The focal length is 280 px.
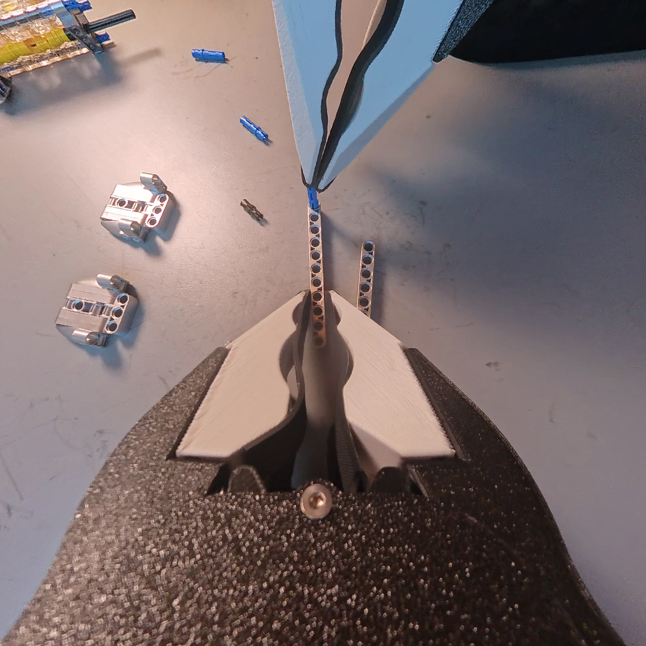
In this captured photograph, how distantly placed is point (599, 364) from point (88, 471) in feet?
0.857

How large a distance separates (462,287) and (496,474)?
113 millimetres

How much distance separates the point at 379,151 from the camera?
0.584 ft

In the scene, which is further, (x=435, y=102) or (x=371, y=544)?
(x=435, y=102)

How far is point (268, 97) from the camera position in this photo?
0.638 feet

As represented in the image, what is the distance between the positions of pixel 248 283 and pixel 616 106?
0.831 feet

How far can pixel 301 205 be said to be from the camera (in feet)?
0.563

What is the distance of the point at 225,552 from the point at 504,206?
200 millimetres

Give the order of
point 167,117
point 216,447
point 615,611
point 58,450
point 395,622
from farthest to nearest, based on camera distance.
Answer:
point 167,117 > point 58,450 > point 615,611 > point 216,447 > point 395,622

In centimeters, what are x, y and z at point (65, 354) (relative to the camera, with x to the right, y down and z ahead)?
(-14.5, 1.8, 15.5)

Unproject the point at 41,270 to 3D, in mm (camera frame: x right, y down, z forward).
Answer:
(-172, -32, 170)

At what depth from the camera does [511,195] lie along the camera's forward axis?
6.49 inches

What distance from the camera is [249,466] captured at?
0.064m

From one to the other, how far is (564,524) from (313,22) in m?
0.220

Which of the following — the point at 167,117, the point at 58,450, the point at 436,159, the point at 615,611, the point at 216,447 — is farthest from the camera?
the point at 167,117

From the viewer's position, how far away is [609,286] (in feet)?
0.484

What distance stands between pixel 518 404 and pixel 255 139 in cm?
22.0

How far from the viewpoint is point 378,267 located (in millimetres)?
158

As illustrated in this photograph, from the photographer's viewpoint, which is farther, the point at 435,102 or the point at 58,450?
the point at 435,102

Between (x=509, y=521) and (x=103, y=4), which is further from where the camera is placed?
(x=103, y=4)

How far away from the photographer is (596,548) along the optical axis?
0.390 ft

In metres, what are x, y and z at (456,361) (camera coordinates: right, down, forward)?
(0.069, 0.020, 0.143)

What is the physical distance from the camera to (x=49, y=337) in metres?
0.158
